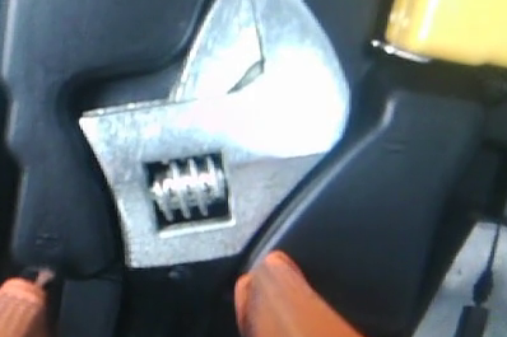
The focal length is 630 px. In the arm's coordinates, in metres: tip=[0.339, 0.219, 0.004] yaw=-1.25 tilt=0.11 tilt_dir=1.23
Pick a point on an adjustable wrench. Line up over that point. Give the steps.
Adjustable wrench: at (227, 158)
Going straight down, the gripper lands at: (158, 310)
Error right in the picture: about 0.011 m
Error up in the picture: about 0.033 m
Picture right, in the arm's axes = (cos(yaw), sin(yaw)) = (cos(-1.25), sin(-1.25)) = (0.315, -0.949)
Picture up, in the arm's axes = (-sin(yaw), cos(yaw)) = (0.949, 0.315)
Move = error right * picture right + error up * picture up = 0.011 * (0.315, -0.949) + 0.033 * (0.949, 0.315) = (0.035, 0.000) m
Target = tip + move = (0.339, 0.219) + (0.035, 0.000) = (0.374, 0.219) m
Distance to move = sqrt(0.035^2 + 0.000^2) = 0.035 m
Lined up to begin with (within 0.02 m)? 0.035 >= 0.02, so no
